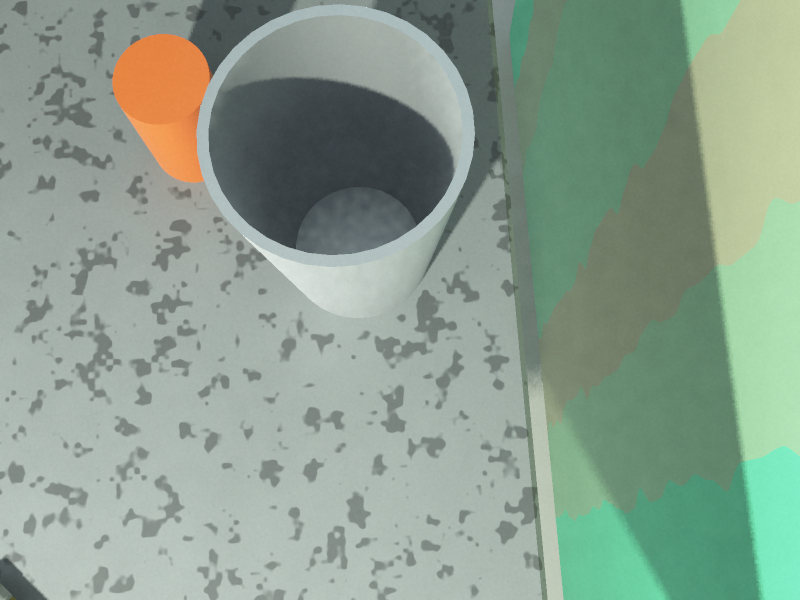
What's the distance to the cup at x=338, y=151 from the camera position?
36.1 centimeters
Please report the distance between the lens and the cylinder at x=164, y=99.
34.3 centimeters
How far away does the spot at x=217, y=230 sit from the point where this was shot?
39.0 centimeters
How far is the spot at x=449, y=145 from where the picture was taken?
30.2 centimeters
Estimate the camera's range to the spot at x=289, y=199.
36.5 centimeters
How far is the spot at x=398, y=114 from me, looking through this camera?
32.8 centimeters
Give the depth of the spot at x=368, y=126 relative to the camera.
34.4 centimeters
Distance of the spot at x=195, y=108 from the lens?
34.2 centimeters
